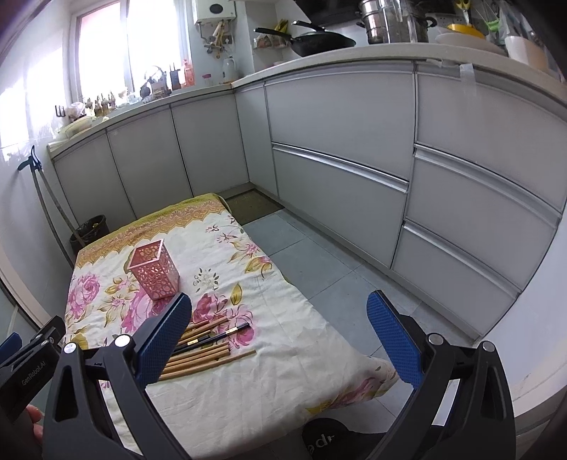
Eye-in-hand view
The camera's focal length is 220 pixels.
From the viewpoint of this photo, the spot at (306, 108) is 0.715 m away.
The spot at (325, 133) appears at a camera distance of 0.703 m.
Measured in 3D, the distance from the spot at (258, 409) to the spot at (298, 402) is 0.054 m.
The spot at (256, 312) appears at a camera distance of 0.363 m.
